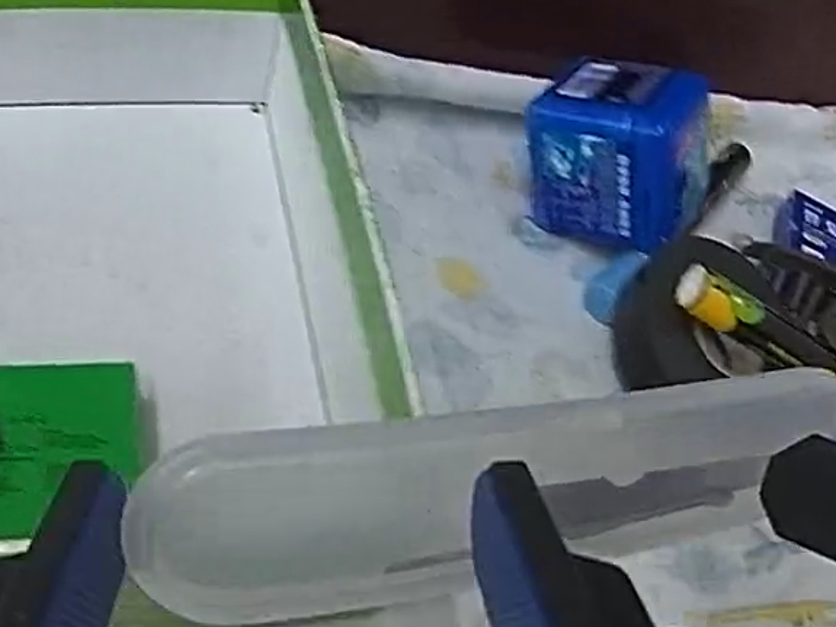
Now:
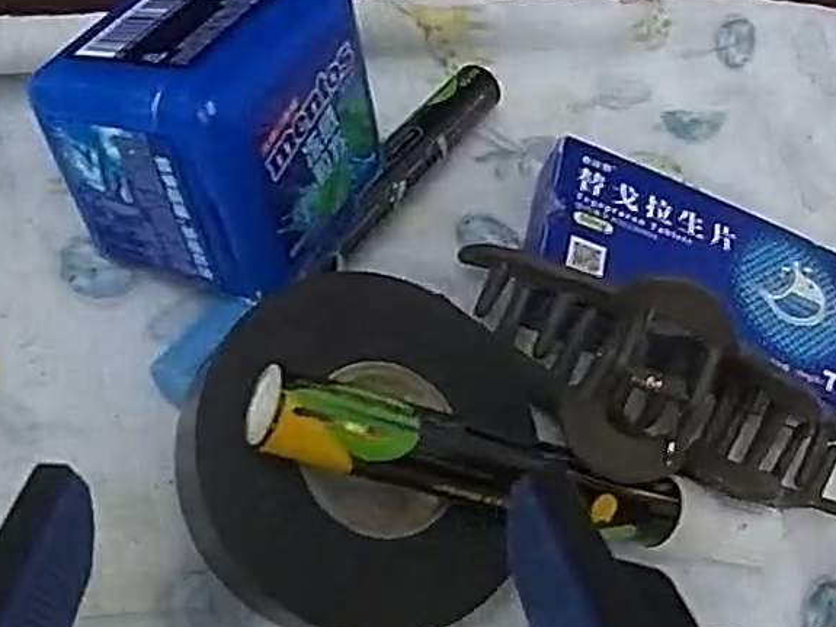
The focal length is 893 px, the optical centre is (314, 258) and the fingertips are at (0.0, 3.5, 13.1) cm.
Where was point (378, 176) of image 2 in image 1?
[706, 193]
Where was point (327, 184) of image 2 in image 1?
[691, 189]
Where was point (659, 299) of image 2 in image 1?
out of view
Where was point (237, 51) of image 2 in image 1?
[667, 102]
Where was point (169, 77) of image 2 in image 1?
[632, 111]
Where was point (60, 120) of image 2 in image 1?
[550, 129]
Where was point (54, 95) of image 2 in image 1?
[547, 115]
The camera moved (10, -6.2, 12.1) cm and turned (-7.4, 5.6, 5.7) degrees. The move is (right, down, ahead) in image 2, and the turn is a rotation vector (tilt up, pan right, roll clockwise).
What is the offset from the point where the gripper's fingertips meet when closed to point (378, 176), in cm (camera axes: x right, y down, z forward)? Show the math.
Match in image 1: (706, 193)
Lens distortion: too large to triangulate
Estimated depth ≈ 21.3 cm
Right of the camera = (x - centre x) * depth / focal length = (378 - 314) * 21.3 / 893 = 1.5 cm
Down from the camera = (y - centre y) * depth / focal length = (176 - 258) * 21.3 / 893 = -2.0 cm
From the fingertips = (right, down, depth) - fingertips = (1.5, -2.0, 21.3) - (0.0, 3.5, 13.1) = (1.5, -5.5, 8.2) cm
Between the fingers? no
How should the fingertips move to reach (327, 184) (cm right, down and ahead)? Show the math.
Match in image 1: (691, 189)
Lens distortion: too large to triangulate
Estimated depth ≈ 19.2 cm
Right of the camera = (x - centre x) * depth / focal length = (327 - 314) * 19.2 / 893 = 0.3 cm
Down from the camera = (y - centre y) * depth / focal length = (184 - 258) * 19.2 / 893 = -1.6 cm
From the fingertips = (right, down, depth) - fingertips = (0.3, -1.6, 19.2) - (0.0, 3.5, 13.1) = (0.3, -5.1, 6.1) cm
Between the fingers? no
